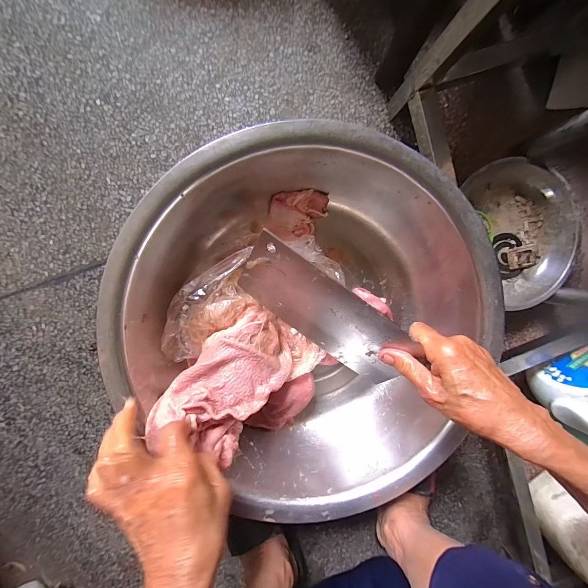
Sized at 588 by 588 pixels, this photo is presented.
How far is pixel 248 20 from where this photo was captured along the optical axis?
14.63 inches

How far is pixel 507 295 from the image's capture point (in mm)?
452

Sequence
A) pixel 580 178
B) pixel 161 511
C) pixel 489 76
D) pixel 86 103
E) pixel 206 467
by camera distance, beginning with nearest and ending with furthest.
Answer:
pixel 161 511, pixel 206 467, pixel 86 103, pixel 489 76, pixel 580 178

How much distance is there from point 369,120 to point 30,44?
44.9cm

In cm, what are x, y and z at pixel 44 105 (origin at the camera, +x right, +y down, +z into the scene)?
(-32.3, -24.3, 36.2)

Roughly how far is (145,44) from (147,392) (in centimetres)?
44.0

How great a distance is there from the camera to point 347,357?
1.131 ft

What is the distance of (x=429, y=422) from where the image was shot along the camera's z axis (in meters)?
0.365

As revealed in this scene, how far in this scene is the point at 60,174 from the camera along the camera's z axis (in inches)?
14.69

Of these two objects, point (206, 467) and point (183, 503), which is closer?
point (183, 503)

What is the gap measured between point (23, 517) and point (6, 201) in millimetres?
463

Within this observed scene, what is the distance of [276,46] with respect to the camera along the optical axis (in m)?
0.378

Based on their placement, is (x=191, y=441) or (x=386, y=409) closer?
(x=191, y=441)

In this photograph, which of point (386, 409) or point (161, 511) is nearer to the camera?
point (161, 511)

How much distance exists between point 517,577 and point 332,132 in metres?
0.398

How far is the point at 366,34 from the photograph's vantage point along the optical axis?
0.389 metres

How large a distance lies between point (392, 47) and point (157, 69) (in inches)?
11.91

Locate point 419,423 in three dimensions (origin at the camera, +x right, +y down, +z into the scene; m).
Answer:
(0.168, 0.173, 0.374)

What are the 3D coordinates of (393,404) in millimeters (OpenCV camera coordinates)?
(147, 163, 414)

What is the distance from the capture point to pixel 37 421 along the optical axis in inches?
16.05

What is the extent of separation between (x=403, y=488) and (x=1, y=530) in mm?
588

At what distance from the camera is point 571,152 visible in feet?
1.435

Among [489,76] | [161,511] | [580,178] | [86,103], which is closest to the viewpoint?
[161,511]
